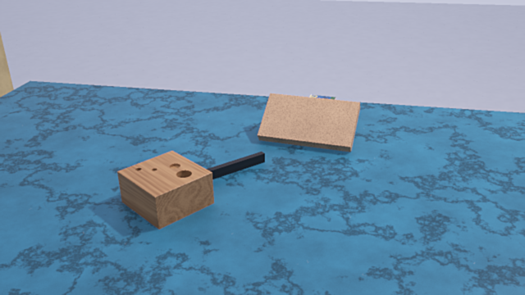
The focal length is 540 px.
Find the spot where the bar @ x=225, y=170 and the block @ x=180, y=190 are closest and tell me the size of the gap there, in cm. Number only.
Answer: 2.0
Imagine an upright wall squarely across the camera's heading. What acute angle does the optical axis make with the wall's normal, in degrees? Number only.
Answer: 26
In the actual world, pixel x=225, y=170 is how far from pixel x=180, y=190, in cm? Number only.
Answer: 11.9
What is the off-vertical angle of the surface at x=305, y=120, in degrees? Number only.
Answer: 55
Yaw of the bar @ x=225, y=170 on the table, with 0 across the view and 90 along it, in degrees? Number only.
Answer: 34
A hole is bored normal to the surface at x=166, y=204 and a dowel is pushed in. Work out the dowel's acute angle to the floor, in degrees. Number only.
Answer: 0
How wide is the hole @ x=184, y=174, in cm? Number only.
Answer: 2.0
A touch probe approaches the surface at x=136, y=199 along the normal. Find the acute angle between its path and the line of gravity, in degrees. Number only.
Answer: 90
